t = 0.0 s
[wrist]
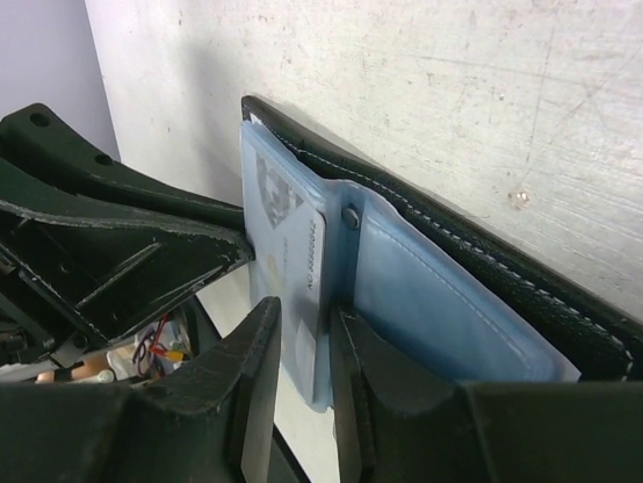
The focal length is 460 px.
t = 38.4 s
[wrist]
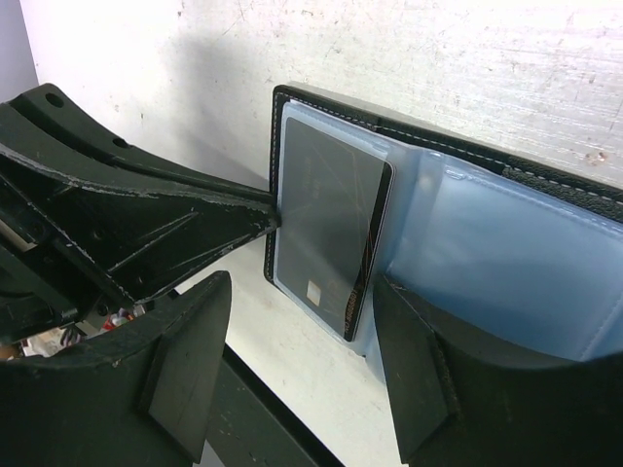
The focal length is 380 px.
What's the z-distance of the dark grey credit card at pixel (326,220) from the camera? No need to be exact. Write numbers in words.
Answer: One hundred fifty-nine millimetres
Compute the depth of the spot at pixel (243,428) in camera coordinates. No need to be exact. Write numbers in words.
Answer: Three hundred two millimetres
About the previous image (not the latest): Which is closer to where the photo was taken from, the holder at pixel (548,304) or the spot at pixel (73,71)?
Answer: The holder at pixel (548,304)
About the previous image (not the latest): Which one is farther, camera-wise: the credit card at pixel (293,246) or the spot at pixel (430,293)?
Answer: The credit card at pixel (293,246)
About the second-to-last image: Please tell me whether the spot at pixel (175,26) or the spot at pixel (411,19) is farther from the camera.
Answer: The spot at pixel (175,26)
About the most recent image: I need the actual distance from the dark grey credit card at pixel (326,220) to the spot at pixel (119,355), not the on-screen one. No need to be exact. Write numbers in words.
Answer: One hundred four millimetres
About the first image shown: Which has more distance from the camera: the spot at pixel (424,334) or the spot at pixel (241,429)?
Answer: The spot at pixel (424,334)
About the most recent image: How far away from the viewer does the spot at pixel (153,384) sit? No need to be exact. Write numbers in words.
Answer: Seventy-four millimetres
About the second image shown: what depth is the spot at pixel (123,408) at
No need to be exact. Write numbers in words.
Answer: Sixty-two millimetres
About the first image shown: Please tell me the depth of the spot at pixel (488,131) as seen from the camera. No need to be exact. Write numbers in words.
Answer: Eighty-five millimetres
